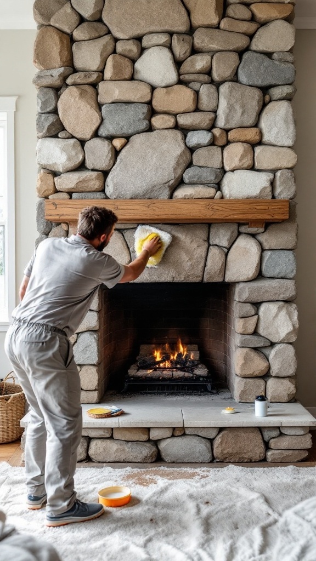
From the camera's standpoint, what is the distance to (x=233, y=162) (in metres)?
3.18

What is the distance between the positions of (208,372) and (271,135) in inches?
66.0

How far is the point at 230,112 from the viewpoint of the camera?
317 centimetres

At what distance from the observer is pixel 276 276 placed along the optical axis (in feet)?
10.6

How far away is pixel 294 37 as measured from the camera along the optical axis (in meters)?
3.34

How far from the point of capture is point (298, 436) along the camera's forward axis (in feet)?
9.99

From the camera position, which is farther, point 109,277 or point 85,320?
point 85,320

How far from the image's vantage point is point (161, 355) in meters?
3.90

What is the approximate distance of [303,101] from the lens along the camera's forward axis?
3.69m

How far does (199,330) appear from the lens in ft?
13.3

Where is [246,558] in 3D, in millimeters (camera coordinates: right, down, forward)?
(344, 1081, 1968)

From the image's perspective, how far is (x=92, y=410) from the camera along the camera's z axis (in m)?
3.09

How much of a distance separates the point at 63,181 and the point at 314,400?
7.87 feet

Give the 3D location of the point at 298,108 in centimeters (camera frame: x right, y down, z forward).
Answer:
(102, -125, 369)

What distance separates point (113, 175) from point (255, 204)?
35.6 inches

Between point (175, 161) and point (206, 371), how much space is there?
149 cm

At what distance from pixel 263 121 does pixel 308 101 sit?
0.73 meters

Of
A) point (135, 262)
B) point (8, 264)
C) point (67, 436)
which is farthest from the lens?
point (8, 264)

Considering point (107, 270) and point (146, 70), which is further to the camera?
point (146, 70)

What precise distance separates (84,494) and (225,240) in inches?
66.6

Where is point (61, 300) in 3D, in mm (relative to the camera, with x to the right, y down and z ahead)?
(-438, 91, 2291)

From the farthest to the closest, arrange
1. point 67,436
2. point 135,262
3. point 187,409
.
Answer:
point 187,409
point 135,262
point 67,436

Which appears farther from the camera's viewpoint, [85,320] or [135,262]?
[85,320]
